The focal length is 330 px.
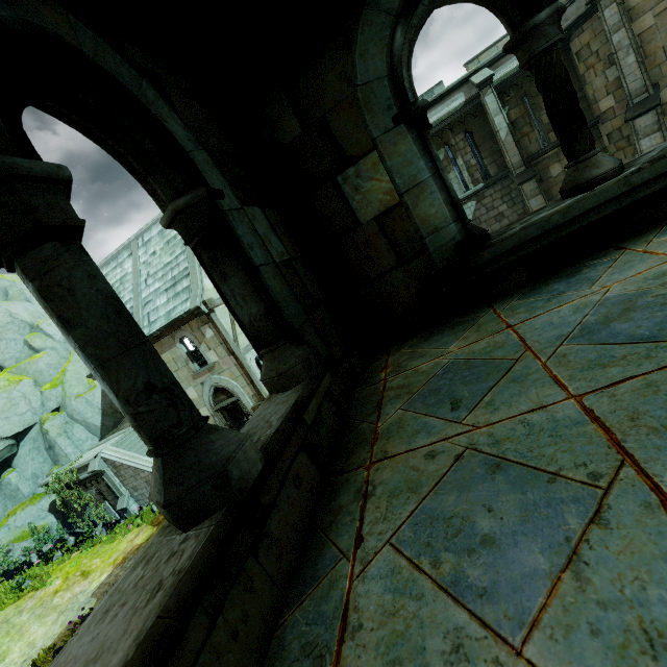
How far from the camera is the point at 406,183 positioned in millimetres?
2545

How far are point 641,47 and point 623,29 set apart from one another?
926 mm

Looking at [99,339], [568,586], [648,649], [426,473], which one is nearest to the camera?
[648,649]

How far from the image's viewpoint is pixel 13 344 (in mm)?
23016

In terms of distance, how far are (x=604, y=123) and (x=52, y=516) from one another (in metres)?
35.7

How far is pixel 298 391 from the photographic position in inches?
71.4

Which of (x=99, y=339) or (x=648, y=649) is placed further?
(x=99, y=339)

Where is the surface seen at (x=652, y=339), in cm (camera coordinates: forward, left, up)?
(130, -124, -2)

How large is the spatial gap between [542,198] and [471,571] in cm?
1814

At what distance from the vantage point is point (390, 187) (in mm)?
2584

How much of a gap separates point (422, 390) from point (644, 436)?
103 cm

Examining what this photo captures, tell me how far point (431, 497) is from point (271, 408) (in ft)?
3.09

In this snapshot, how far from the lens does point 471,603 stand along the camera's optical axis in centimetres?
81

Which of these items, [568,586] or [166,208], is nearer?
[568,586]

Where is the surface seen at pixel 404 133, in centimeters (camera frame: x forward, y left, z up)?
(244, -52, 146)

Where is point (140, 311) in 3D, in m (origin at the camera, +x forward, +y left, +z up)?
(17.86, 10.35, 1.20)

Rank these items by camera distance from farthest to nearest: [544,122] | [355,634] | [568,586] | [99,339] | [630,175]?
[544,122], [630,175], [99,339], [355,634], [568,586]

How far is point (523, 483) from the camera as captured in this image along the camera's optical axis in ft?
3.38

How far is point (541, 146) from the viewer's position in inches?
593

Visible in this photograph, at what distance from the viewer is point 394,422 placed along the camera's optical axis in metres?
1.76

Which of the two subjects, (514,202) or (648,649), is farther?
(514,202)

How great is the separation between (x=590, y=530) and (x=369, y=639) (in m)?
0.62

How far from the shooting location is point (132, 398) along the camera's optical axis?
1.06 metres
